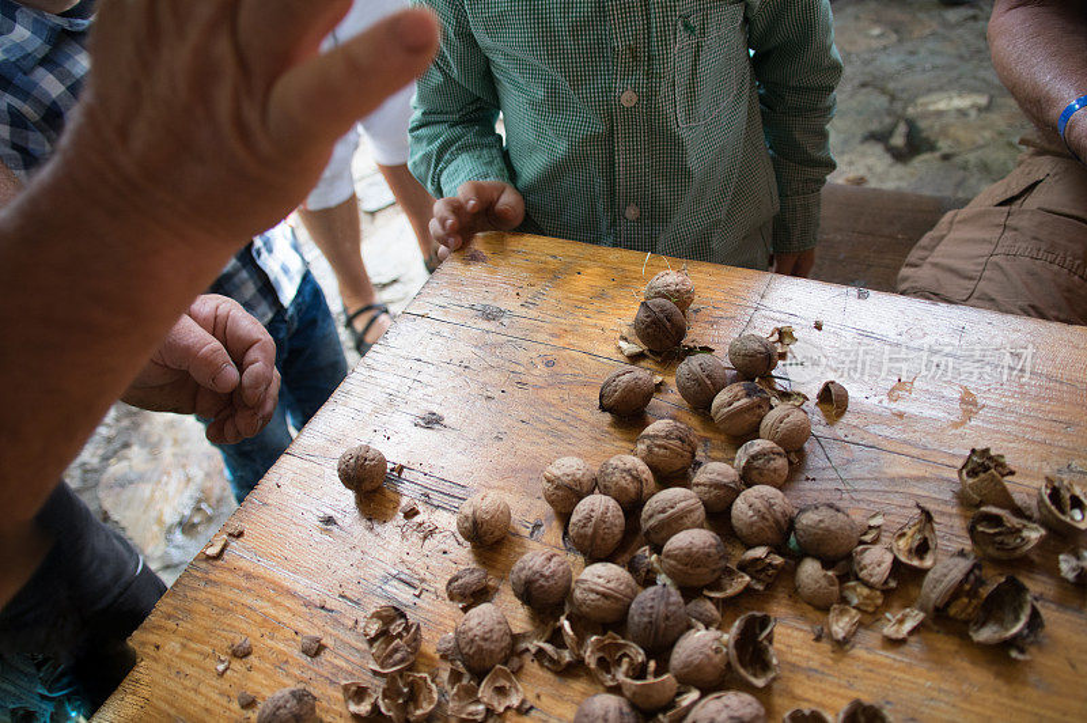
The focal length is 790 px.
range to the empty walnut shell half at pixel column 1003, row 534: 41.1 cm
measured depth of the whole walnut at pixel column 484, row 639: 40.7 cm
dist the jeans at pixel column 298, row 386 to the whole walnut at pixel column 484, row 639: 49.7 cm
excess range of the jeans at pixel column 298, row 386 relative to the shirt cuff at pixel column 473, row 170: 14.0 cm
the surface at column 385, row 381 depth: 55.6 cm
